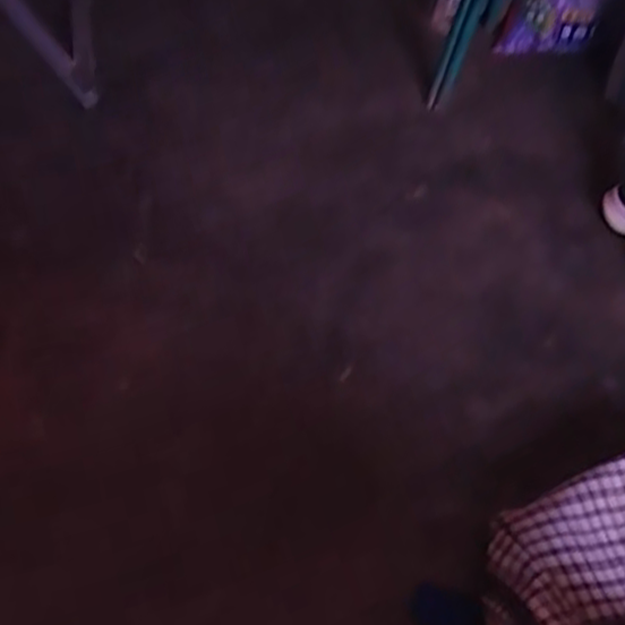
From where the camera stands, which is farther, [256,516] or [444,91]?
[444,91]

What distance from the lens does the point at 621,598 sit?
2.544ft

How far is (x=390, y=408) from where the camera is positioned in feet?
3.022

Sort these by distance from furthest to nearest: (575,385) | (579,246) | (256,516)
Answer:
(579,246)
(575,385)
(256,516)

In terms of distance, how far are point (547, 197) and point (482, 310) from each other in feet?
0.838

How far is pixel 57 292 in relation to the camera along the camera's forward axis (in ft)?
2.979

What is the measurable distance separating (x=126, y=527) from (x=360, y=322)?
0.341m

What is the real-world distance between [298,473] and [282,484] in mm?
20

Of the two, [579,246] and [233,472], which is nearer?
[233,472]

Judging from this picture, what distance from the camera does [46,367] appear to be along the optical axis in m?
0.868

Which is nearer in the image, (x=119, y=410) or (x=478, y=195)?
(x=119, y=410)

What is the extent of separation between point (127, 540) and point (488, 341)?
464mm

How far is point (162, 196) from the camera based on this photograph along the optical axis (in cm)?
98.9

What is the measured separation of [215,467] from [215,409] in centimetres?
6.1

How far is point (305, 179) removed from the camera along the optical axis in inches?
41.11

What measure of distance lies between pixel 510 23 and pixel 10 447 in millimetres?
977

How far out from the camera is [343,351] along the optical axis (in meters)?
0.935

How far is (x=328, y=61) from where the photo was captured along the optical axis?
4.022 feet

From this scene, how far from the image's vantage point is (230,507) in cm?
87.0

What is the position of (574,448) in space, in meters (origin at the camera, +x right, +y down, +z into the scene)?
(0.284, 0.148, 0.919)

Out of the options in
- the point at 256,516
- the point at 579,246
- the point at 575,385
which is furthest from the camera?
the point at 579,246

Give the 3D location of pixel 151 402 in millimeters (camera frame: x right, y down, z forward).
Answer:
(-173, 96, 881)

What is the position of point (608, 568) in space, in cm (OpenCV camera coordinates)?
(27.4, 23.7, 79.1)
